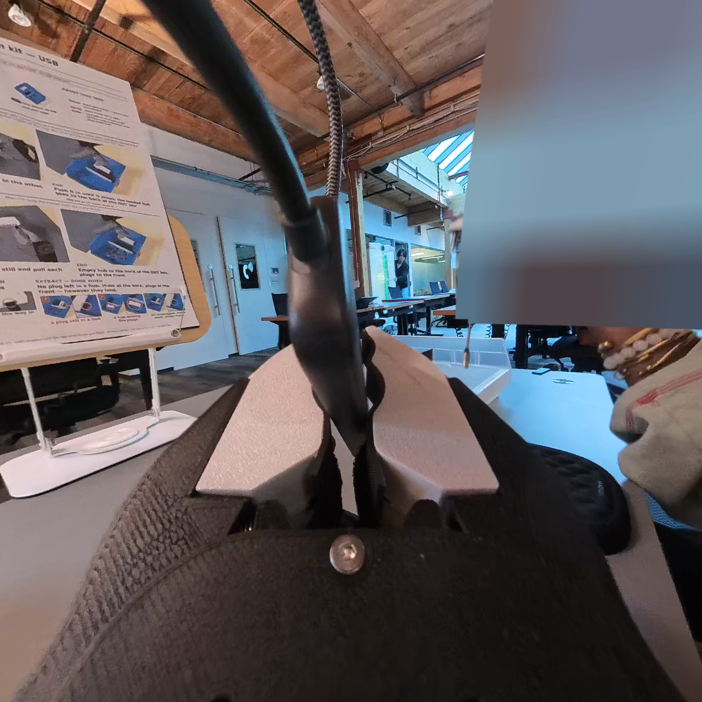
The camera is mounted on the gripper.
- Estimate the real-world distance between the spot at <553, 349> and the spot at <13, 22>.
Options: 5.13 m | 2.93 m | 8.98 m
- 5.13 m
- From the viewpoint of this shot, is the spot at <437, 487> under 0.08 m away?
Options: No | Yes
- Yes
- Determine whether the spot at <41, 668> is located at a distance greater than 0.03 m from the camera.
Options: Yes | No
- Yes
